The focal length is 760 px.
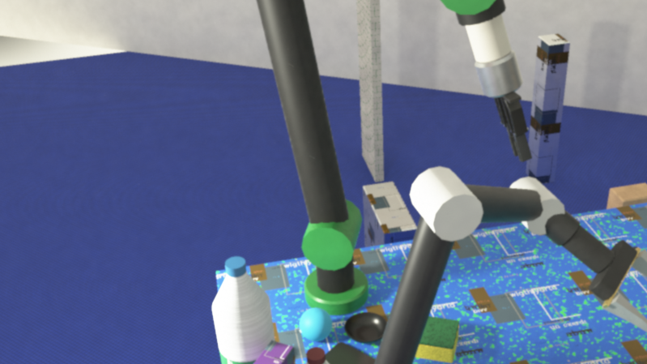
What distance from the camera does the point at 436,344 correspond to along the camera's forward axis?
133.2 cm

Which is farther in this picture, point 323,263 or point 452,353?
point 323,263

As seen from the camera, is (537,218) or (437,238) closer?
(437,238)

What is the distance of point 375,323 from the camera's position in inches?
56.52

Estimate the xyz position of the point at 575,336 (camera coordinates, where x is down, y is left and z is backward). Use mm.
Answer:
(281, -459, -1385)

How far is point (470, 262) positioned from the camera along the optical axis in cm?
159.2

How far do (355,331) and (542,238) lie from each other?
49.5 cm

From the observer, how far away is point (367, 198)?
9.322 ft

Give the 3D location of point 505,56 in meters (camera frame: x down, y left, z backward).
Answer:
(-0.196, -0.285, -1.192)

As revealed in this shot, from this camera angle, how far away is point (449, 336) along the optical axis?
134.6 cm

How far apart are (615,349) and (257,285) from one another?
0.665 meters

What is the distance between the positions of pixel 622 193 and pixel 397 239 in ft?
2.495

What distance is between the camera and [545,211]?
117.1 centimetres

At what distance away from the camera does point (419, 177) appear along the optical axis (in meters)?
0.951

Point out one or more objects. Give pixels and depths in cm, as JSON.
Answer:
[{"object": "bowl", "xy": [365, 327], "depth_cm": 143.2}, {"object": "ball", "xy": [316, 324], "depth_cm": 137.9}]

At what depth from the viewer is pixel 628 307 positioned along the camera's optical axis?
45.39 inches

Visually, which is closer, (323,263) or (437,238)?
(437,238)

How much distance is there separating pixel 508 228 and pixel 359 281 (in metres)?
0.399
